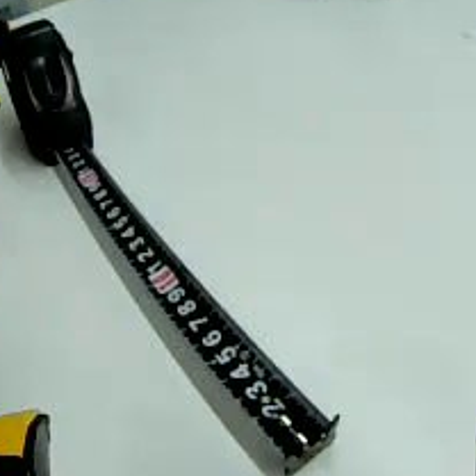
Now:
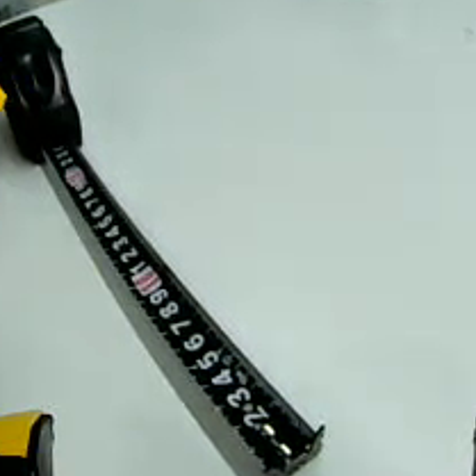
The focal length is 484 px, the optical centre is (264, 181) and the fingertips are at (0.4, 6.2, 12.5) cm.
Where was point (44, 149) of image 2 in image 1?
[56, 150]
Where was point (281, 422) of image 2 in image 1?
[297, 413]
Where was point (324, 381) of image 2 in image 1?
[336, 375]
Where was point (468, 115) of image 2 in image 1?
[466, 118]
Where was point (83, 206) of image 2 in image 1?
[97, 206]
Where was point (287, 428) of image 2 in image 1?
[303, 418]
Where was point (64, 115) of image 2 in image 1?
[75, 117]
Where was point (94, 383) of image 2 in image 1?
[103, 381]
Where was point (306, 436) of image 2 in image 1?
[321, 425]
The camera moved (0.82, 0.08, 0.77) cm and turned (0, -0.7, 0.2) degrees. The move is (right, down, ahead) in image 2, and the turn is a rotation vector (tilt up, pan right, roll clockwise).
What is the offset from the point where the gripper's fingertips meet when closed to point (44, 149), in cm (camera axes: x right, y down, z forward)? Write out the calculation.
In image 1: (56, 150)
Lens distortion: too large to triangulate
Depth by eye ≈ 28.8 cm
Right of the camera ≈ -14.1 cm
Down from the camera ≈ -2.1 cm
From the fingertips = (right, down, depth) - fingertips = (-14.1, -2.1, 28.8) - (0.4, 6.2, 12.5) = (-14.5, -8.3, 16.3) cm
If I closed now, would that point be between the fingertips? no
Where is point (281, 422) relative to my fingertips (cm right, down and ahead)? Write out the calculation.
In image 1: (297, 413)
Lens distortion: too large to triangulate
Depth by eye ≈ 15.1 cm
Right of the camera ≈ 0.6 cm
Down from the camera ≈ 8.2 cm
From the fingertips = (right, down, depth) - fingertips = (0.6, 8.2, 15.1) - (0.4, 6.2, 12.5) = (0.2, 2.0, 2.6) cm
If I closed now, would that point be between the fingertips? no
